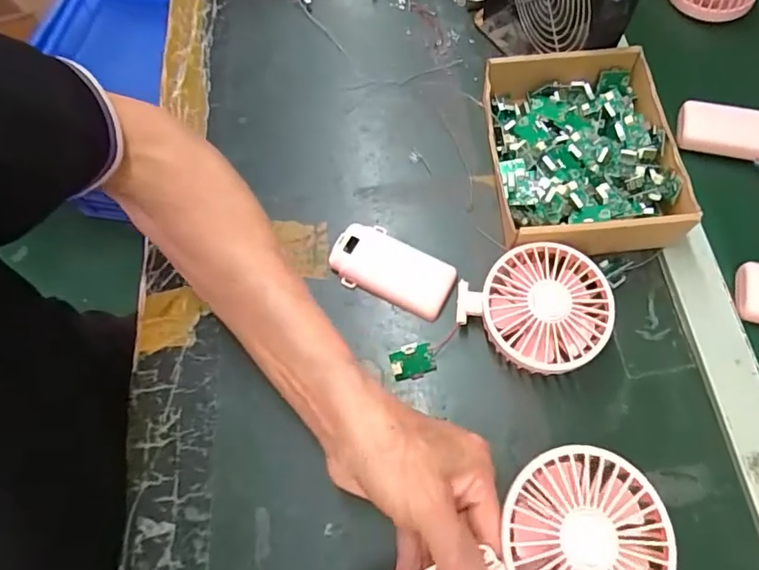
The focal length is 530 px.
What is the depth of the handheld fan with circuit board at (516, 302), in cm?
38.3
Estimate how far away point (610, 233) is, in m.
0.41
